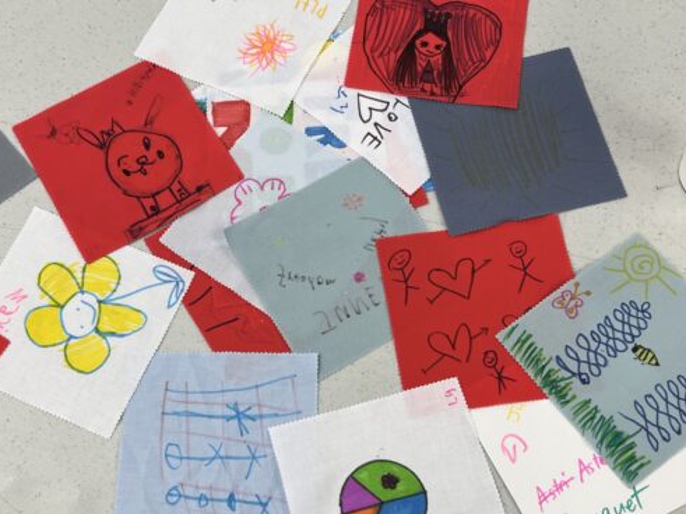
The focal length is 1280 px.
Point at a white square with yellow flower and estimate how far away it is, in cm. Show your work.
Position in the image: (78, 323)
Endpoints: (56, 217), (101, 435)
Span in pixels = √((101 - 56)² + (435 - 217)²) = 223 px
Real span ≈ 18.4 cm
Distance from the camera = focal length × real span / span in pixels = 1280 × 18.4 / 223 = 105.6 cm
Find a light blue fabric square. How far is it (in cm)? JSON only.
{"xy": [210, 450], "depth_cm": 101.6}
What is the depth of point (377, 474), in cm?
99.6
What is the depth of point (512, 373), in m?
1.016
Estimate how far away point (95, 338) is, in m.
1.057
